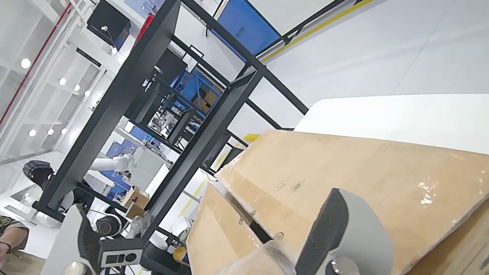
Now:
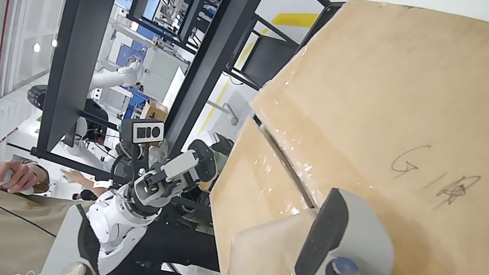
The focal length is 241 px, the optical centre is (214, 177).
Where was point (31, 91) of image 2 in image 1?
[28, 164]
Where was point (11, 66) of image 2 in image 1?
[2, 144]
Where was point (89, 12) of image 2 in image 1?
[112, 112]
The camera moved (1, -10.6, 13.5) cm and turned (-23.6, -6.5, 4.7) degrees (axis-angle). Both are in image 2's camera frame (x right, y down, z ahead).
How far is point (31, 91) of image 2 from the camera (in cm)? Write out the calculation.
Match in image 1: (28, 164)
Lens distortion: too large to triangulate
Estimated depth ≈ 130.6 cm
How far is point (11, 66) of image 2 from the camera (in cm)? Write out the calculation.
Match in image 1: (2, 144)
Lens distortion: too large to triangulate
Estimated depth ≈ 407.6 cm
